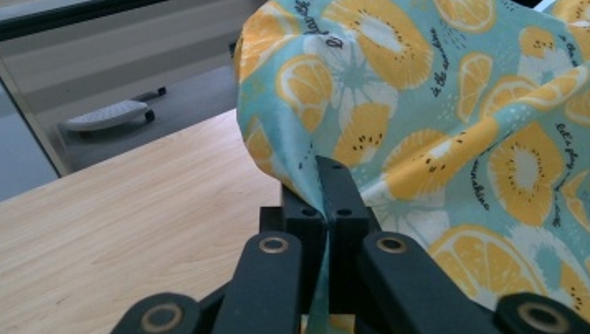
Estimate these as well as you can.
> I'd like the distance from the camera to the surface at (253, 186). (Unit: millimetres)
I'd say 390mm.
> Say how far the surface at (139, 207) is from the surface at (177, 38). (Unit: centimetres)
Best guess: 114.8cm.
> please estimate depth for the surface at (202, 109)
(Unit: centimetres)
Estimated at 187.8cm.
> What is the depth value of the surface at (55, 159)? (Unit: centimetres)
Its depth is about 125.0cm.
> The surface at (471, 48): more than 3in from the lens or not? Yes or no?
yes
